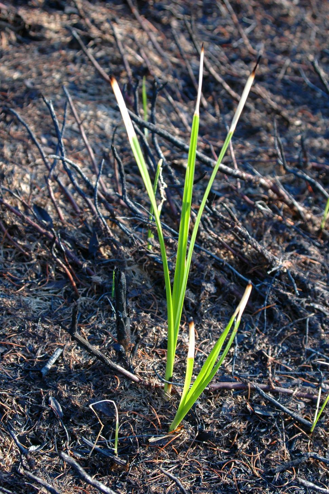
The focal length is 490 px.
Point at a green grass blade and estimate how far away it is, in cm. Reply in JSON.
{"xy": [184, 219], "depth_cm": 30.8}
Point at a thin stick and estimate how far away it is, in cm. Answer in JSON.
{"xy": [262, 388], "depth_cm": 38.5}
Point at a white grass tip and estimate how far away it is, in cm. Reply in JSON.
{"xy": [244, 97], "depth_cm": 29.8}
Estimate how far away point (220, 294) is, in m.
0.447
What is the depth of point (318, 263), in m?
0.483
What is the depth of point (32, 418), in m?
0.353
